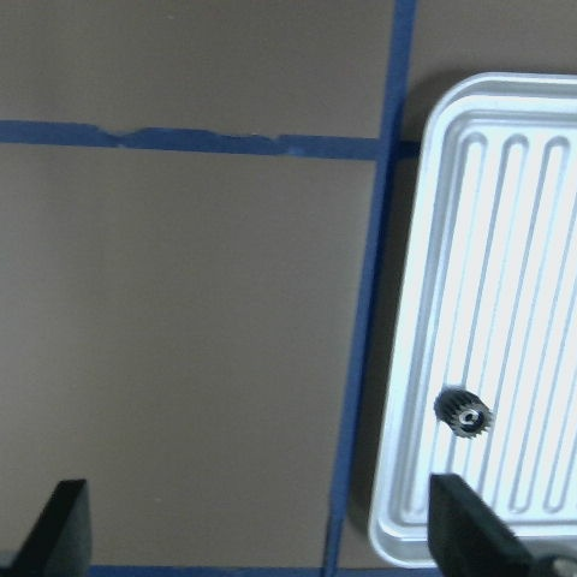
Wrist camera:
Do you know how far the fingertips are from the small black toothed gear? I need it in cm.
18.1 cm.

